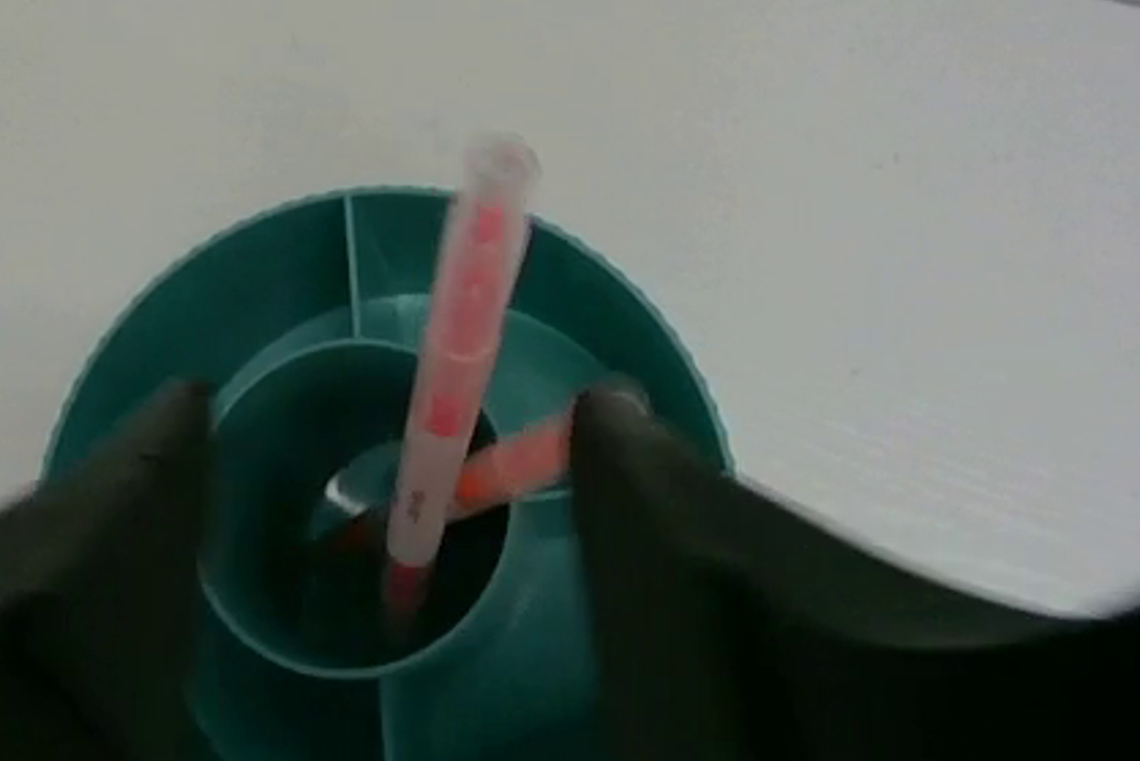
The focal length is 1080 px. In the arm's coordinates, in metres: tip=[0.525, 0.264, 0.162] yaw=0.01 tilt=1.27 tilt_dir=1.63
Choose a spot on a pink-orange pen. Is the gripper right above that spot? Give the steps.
Pink-orange pen: at (462, 295)
Spot straight below the gripper: (429, 470)
Offset right in the image ≈ 0.009 m
Offset up in the image ≈ 0.021 m
Image right, in the arm's axes = (cos(yaw), sin(yaw)) = (cos(0.01), sin(0.01)) = (1.000, 0.010)
Image up, in the arm's axes = (-sin(yaw), cos(yaw)) = (-0.010, 1.000)
Move = offset right · image right + offset up · image up = 0.009 · (1.000, 0.010) + 0.021 · (-0.010, 1.000) = (0.009, 0.021) m
New position = tip + move = (0.525, 0.264) + (0.009, 0.021) = (0.534, 0.285) m
Distance to move = √(0.009² + 0.021²) = 0.023 m
Lined up (within 0.02 m)? 0.023 ≥ 0.02, so no
